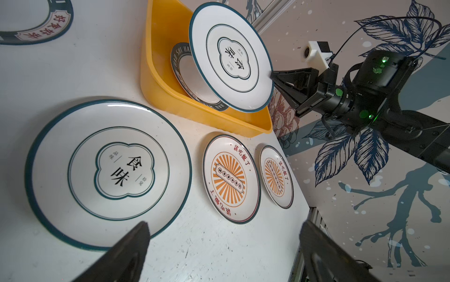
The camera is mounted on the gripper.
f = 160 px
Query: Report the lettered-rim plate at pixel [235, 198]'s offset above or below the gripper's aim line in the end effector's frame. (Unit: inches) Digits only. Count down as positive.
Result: 6.8
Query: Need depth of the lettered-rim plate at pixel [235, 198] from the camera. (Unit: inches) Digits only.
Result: 13.3
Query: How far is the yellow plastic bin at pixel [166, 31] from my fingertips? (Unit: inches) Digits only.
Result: 16.0
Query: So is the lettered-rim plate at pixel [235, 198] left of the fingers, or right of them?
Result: right
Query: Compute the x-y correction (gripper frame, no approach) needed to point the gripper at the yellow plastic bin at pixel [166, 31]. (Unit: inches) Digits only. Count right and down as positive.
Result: (-5.0, -5.0)
